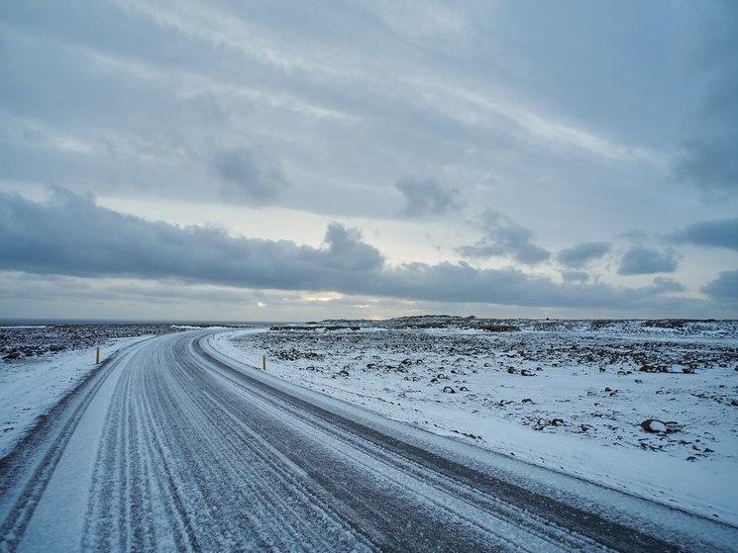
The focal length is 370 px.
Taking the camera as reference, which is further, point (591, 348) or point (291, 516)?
point (591, 348)

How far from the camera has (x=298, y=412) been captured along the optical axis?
10.5m

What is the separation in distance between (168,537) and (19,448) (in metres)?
5.57

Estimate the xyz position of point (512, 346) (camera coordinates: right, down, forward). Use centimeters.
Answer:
(1304, 649, 3374)

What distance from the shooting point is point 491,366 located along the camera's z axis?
21.1 metres

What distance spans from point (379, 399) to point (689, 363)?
686 inches

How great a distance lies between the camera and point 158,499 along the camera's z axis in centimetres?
512

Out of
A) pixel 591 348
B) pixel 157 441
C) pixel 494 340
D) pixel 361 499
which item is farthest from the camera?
pixel 494 340

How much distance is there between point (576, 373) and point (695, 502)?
44.4ft

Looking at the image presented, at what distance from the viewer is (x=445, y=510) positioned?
4868 mm

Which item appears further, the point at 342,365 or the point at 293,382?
the point at 342,365

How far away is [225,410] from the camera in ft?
34.7

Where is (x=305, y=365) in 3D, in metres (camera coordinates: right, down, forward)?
(-3.91, 5.56, 22.91)

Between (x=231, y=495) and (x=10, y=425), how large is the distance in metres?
7.76

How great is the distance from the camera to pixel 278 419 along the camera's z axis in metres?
9.54

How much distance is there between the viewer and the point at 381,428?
29.2ft

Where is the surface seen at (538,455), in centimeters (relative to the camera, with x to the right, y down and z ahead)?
(336, 358, 737)

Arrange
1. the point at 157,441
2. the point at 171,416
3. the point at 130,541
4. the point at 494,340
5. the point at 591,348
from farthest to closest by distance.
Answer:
1. the point at 494,340
2. the point at 591,348
3. the point at 171,416
4. the point at 157,441
5. the point at 130,541

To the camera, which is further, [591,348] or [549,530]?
[591,348]

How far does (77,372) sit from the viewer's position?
60.5 feet

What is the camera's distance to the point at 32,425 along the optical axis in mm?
8968

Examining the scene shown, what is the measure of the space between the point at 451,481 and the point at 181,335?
184ft

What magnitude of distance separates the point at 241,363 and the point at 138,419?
560 inches
